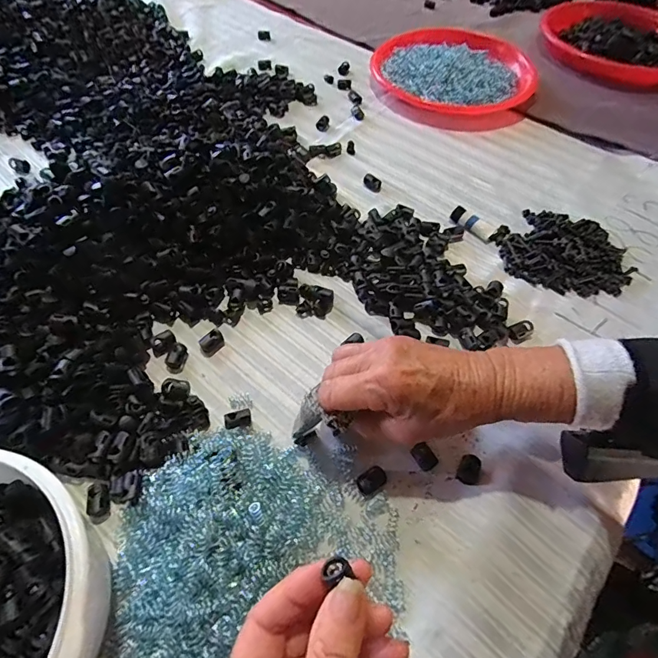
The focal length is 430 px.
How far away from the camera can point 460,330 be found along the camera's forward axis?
36.9 centimetres

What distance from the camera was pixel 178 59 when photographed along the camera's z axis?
605 millimetres

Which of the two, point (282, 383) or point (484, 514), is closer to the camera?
point (484, 514)

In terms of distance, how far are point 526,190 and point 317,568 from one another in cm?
45.7

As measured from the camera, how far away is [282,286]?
39.5cm

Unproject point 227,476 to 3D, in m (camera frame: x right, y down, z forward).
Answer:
(-0.069, 0.100, 0.290)

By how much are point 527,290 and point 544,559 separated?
228mm

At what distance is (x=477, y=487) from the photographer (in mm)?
304

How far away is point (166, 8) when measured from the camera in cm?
70.5

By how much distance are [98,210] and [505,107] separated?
501 millimetres

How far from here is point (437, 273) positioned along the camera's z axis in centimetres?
40.5

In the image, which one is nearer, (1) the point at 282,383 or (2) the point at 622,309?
(1) the point at 282,383

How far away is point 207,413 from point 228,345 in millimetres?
64

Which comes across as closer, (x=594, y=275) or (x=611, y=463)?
(x=611, y=463)

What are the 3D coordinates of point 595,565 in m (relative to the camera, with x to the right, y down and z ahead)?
(0.176, 0.156, 0.282)

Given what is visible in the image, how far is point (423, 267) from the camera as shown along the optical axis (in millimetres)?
411

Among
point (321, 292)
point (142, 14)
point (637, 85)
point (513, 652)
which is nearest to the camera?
point (513, 652)

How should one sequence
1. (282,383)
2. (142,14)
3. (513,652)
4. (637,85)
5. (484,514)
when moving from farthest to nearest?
(142,14), (637,85), (282,383), (484,514), (513,652)

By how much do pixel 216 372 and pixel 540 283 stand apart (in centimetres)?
31.1

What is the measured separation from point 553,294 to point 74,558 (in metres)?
0.410

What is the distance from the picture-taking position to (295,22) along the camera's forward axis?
708 millimetres

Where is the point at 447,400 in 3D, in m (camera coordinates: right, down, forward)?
(0.072, 0.043, 0.261)

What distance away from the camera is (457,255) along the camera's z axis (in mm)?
430
